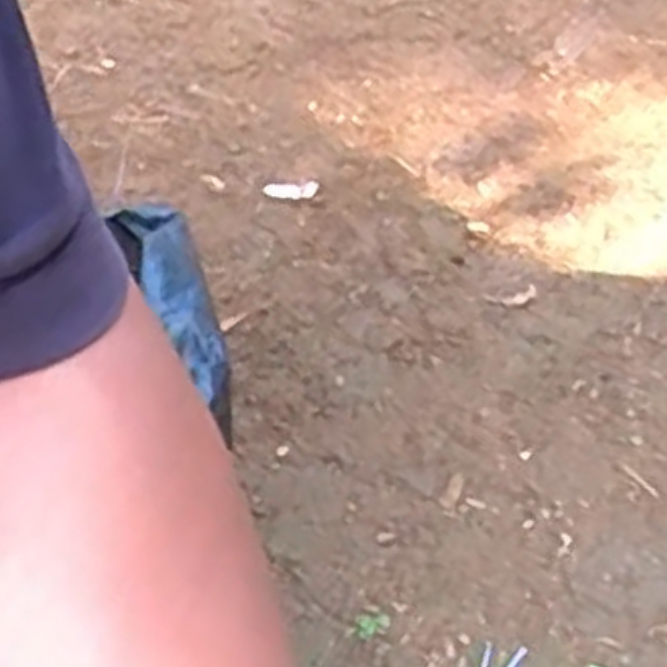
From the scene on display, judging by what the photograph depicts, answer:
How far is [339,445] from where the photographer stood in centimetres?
54.6

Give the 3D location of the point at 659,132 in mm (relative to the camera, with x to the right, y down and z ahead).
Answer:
(205, -125, 735)

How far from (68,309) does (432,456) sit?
0.31 meters

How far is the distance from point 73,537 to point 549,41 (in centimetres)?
66.9

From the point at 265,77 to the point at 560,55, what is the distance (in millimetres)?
207

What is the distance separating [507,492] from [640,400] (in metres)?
0.09

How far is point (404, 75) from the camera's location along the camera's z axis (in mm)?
819

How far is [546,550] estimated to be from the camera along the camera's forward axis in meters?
0.50

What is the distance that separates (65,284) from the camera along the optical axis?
26.1 centimetres

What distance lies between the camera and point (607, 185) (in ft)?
2.27

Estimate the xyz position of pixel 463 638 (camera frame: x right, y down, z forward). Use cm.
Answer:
(5.3, 12.3, 46.4)

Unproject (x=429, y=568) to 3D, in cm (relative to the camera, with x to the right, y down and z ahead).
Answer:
(4.1, 10.0, 49.1)

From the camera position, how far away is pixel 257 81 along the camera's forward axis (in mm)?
833

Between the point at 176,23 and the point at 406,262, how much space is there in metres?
0.37

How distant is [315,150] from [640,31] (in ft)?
0.88

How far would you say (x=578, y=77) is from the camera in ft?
2.64

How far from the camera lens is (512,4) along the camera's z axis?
877 millimetres

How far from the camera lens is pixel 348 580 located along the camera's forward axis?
1.602 feet
